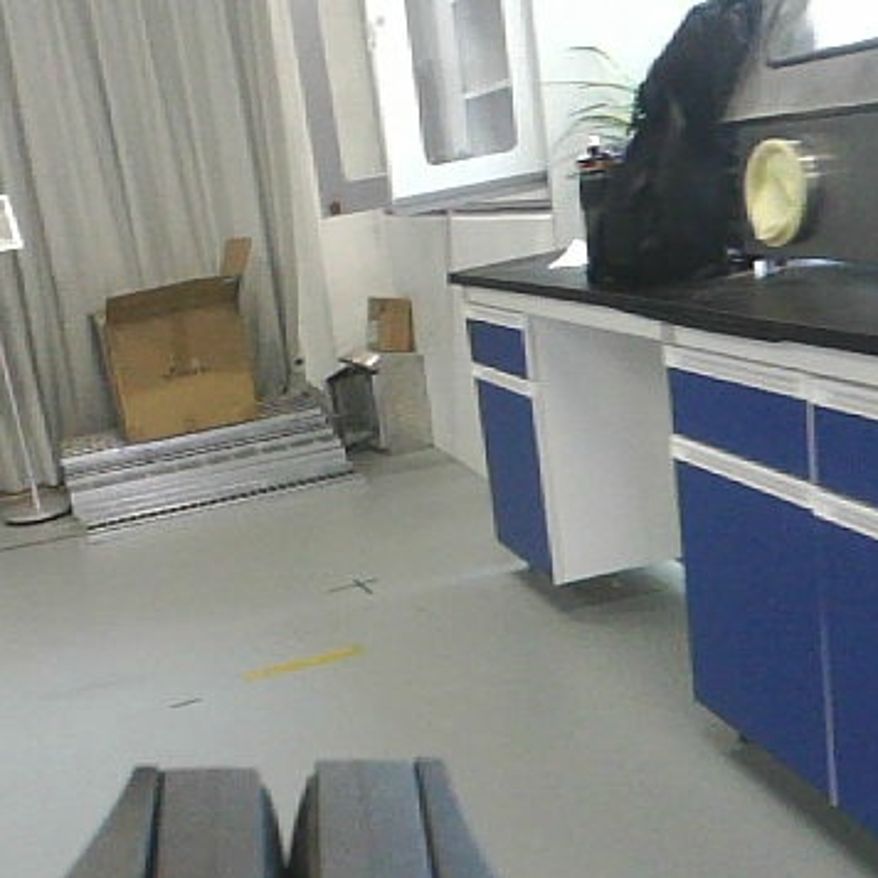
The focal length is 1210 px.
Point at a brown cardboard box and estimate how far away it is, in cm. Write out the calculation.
Pixel: (178, 356)
Edge pixels: (107, 343), (248, 338)
Apparent size = √((248 − 107)² + (343 − 338)²) = 141 px
Real size ≈ 50.0 cm
Depth = focal length × real size ÷ apparent size = 1210 × 50.0 ÷ 141 = 429.1 cm
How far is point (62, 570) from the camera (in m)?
3.75
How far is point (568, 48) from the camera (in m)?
2.80
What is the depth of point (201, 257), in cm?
487.4
